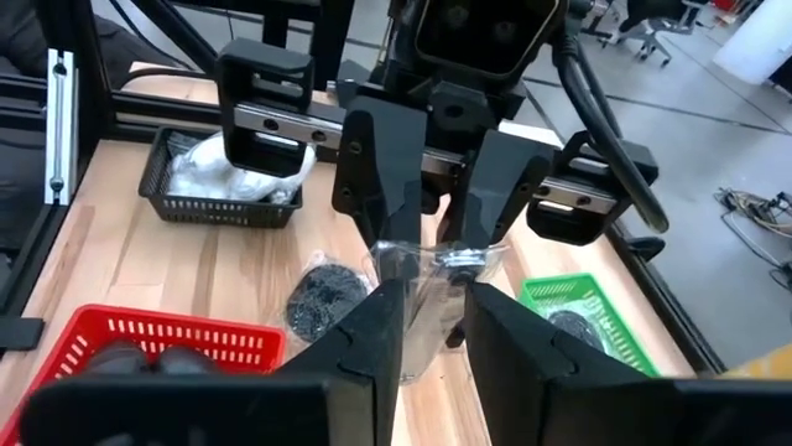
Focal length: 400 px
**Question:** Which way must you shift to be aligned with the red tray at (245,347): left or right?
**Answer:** left

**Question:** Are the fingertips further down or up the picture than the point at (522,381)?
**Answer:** up

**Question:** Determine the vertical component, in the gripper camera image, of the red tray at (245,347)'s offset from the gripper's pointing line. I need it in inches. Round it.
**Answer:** down by 6

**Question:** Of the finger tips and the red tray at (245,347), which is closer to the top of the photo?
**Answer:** the finger tips

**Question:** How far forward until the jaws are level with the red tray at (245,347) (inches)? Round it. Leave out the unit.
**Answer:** 7

